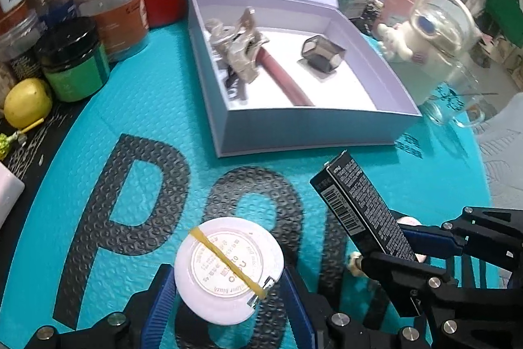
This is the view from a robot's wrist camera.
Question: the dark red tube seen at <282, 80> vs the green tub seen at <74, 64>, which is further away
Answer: The dark red tube.

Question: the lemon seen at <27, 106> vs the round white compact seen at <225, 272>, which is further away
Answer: The lemon.

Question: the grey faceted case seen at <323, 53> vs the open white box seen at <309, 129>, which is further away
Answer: The grey faceted case.

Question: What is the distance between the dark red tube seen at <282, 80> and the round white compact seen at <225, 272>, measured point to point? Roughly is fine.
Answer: About 22 centimeters.

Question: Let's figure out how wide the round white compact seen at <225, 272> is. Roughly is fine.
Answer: About 5 centimeters.

